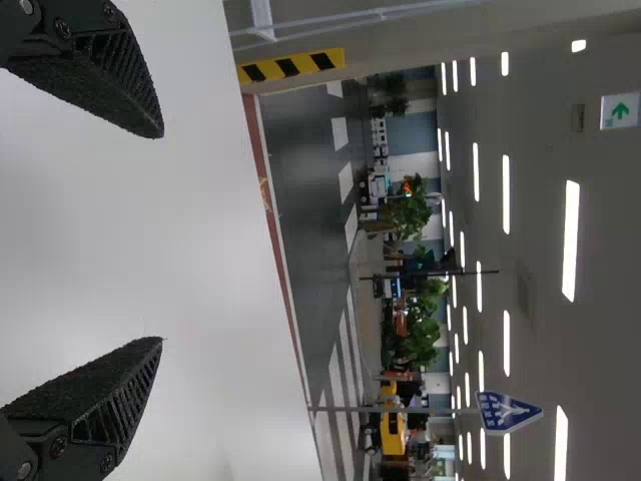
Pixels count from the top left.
Q1. Measured from the camera, is the point at x=55, y=280 farther than the point at x=419, y=209? True or false?
A1. false

Q2. Check which of the point at x=314, y=229 and the point at x=85, y=326 is farther from the camera.
A2. the point at x=314, y=229

Q3. How much is the distance from the point at x=314, y=229 to the point at x=52, y=286? Give it in m. A rough figure will do.
A3. about 4.4 m

Q4. Assess if the point at x=500, y=166 is at a larger distance from the camera than the point at x=52, y=286. True or false?
A4. true

Q5. Give me the depth of the point at x=415, y=113. Give it in m. A rough figure will do.
A5. about 11.0 m

